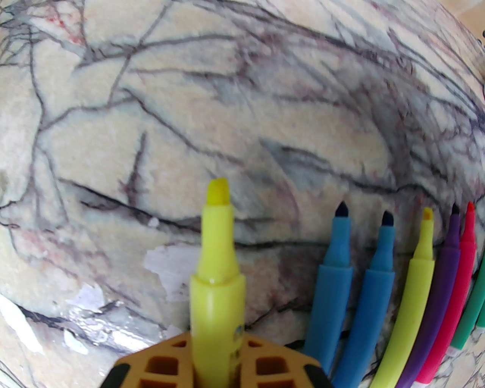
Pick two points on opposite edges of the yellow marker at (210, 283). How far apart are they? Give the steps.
Actual span ≈ 1.5 cm
Edges: (190, 283), (245, 283)
Span in the image = 245 − 190 = 55 px
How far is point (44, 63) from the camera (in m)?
0.112
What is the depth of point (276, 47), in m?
0.110
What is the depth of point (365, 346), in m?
0.080
